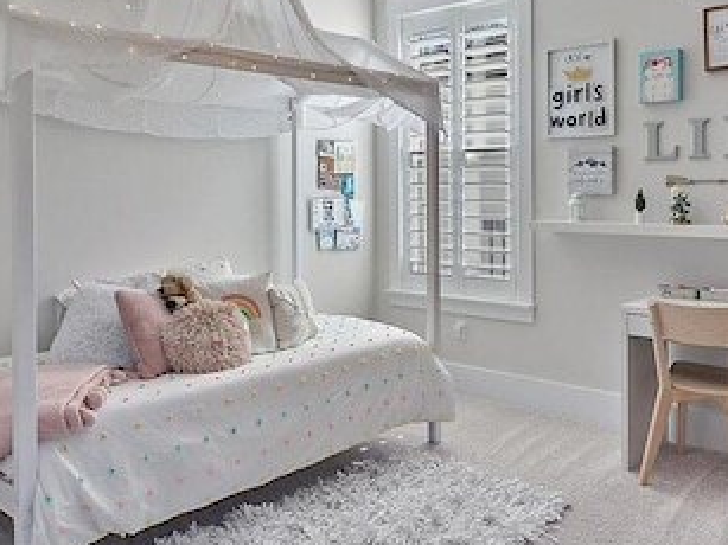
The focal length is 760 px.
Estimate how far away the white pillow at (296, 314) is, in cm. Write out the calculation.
Edges: (286, 282), (297, 347)
Real size ≈ 30.4 cm
Apparent size = sqrt((297 - 286)^2 + (347 - 282)^2) = 66 px
Distance = focal length * real size / apparent size = 760 * 30.4 / 66 = 350.1 cm
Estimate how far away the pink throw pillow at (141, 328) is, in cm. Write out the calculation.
Edges: (134, 289), (158, 376)
Real size ≈ 36.9 cm
Apparent size = sqrt((158 - 134)^2 + (376 - 289)^2) = 90 px
Distance = focal length * real size / apparent size = 760 * 36.9 / 90 = 311.6 cm
